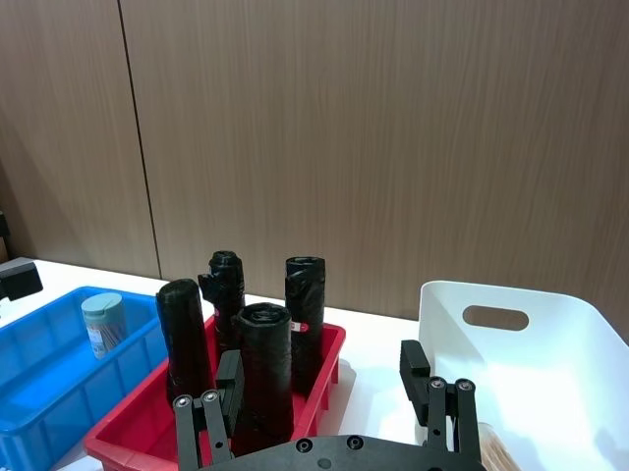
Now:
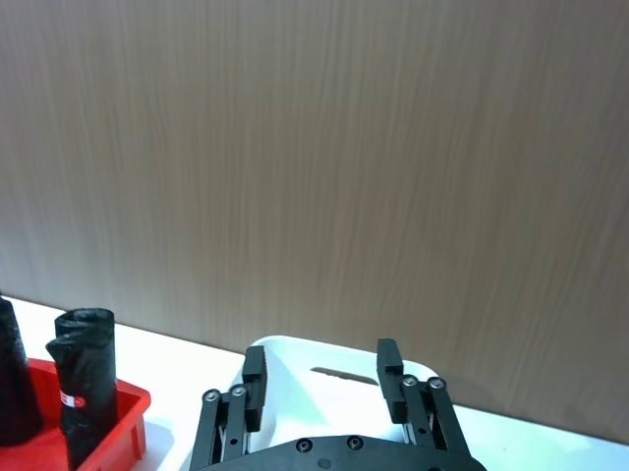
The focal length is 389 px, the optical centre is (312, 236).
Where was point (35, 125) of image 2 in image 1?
[212, 132]
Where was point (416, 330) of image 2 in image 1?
[544, 279]
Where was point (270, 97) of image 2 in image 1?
[420, 93]
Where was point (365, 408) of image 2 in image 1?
[514, 339]
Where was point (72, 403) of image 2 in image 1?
[298, 329]
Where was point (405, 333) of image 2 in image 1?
[534, 282]
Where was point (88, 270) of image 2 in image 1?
[244, 251]
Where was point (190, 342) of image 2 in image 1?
[332, 309]
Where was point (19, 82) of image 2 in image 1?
[203, 100]
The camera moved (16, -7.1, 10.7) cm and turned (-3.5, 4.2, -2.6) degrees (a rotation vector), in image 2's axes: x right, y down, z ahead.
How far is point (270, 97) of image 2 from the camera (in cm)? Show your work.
Match in image 1: (420, 93)
Lens distortion: small
Without the rotation = (420, 93) rotated by (3.5, -4.2, 2.6) degrees = (399, 73)
Disparity in x = 399 - 270 = 129 px
Pixels from centre = 399 - 312 = 87 px
Depth = (focal length * move right - pixels from centre * move ahead) / disparity = (389 * 16 - 87 * 10.7) / 129 = (6224 - 930.9) / 129 = 5293.1 / 129 = 41.0 cm
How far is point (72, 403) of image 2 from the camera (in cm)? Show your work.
Match in image 1: (298, 329)
Lens distortion: small
Without the rotation = (298, 329) rotated by (3.5, -4.2, 2.6) degrees = (266, 303)
Disparity in x = 266 - 72 = 194 px
Pixels from centre = 266 - 312 = -46 px
Depth = (focal length * move right - pixels from centre * move ahead) / disparity = (389 * 16 - (-46) * 10.7) / 194 = (6224 - (-492.2)) / 194 = 6716.2 / 194 = 34.6 cm
